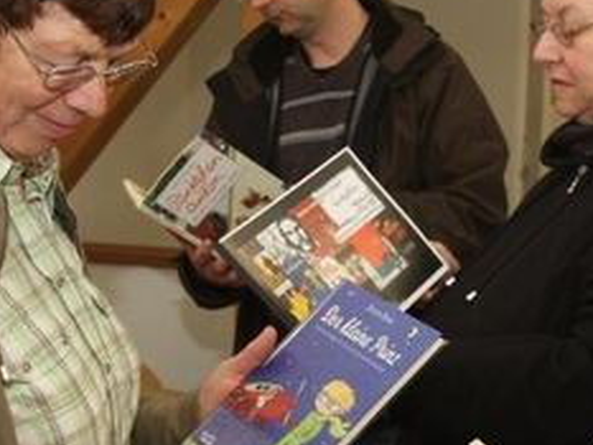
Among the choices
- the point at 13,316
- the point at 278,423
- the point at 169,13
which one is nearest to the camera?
the point at 13,316

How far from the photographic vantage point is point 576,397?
172cm

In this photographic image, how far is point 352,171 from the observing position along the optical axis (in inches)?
88.7

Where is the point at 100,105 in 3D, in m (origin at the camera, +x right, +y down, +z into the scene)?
(-0.19, -0.11, 1.33)

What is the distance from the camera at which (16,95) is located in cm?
130

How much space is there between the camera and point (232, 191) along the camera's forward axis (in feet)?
8.81

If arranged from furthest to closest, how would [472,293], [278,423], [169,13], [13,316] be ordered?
1. [169,13]
2. [472,293]
3. [278,423]
4. [13,316]

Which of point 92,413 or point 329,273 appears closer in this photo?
point 92,413

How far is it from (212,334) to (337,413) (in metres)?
2.60

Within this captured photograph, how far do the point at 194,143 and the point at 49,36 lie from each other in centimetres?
142

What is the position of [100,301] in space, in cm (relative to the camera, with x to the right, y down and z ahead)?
(-21, 9, 149)

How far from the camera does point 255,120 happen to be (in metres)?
3.03

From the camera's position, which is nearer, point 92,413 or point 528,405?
point 92,413

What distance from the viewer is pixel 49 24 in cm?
128

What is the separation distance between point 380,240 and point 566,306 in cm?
46

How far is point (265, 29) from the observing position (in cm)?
309

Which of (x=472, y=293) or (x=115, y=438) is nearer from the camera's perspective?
(x=115, y=438)

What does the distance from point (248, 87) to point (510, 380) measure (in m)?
1.45

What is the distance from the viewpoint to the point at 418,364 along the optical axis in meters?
1.64

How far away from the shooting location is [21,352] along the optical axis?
4.32 ft

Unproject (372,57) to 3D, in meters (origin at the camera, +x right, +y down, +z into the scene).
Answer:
(0.17, -0.36, 2.93)

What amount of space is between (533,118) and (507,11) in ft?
3.53

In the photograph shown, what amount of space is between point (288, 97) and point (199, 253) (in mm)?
462
